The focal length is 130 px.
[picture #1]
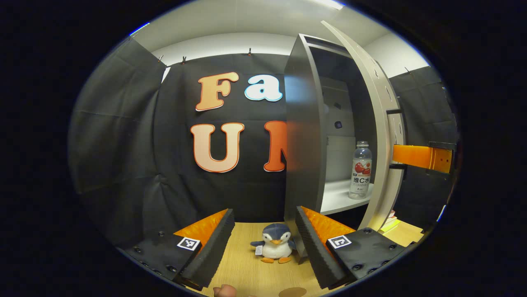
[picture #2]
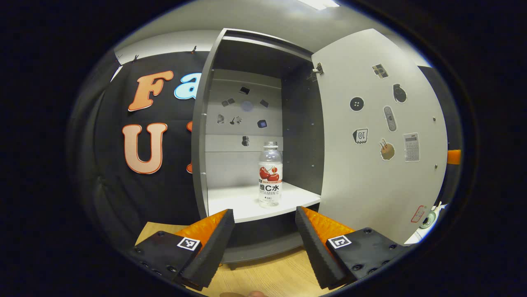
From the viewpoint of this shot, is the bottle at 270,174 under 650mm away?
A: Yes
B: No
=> A
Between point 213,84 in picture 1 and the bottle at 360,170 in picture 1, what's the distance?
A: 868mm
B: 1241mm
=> A
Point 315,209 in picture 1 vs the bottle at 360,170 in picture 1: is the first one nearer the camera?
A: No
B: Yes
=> B
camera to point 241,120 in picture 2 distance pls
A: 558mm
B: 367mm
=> A
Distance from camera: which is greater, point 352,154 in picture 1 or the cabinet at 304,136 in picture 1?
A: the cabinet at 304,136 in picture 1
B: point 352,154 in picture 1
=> B
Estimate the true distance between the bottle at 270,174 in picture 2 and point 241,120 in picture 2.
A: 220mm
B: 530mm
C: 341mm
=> C
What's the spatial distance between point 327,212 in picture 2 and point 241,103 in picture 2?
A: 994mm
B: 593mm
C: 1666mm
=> B
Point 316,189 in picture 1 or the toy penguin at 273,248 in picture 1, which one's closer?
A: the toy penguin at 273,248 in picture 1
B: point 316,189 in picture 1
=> B
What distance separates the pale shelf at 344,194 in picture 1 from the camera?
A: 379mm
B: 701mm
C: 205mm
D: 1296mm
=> A
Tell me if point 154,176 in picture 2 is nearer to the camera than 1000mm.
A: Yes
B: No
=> A
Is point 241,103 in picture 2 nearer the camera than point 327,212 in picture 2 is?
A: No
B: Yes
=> A
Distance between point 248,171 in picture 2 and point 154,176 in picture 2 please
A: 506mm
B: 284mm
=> A
